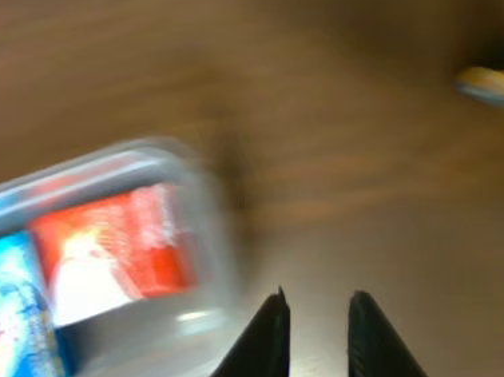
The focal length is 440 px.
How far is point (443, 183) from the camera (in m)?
0.31
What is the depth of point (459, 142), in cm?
31.3
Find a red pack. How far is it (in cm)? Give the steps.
Position in the image: (110, 241)
Opposite edges: (44, 273), (179, 234)
Size in the image = √((179 − 44)² + (273 − 234)²) = 141 px
Physical size ≈ 9.0 cm
Distance from the camera = focal length × physical size ÷ size in the image = 440 × 9.0 ÷ 141 = 28.1 cm
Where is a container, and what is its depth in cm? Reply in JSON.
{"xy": [149, 348], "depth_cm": 30.4}
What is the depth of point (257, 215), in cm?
31.1
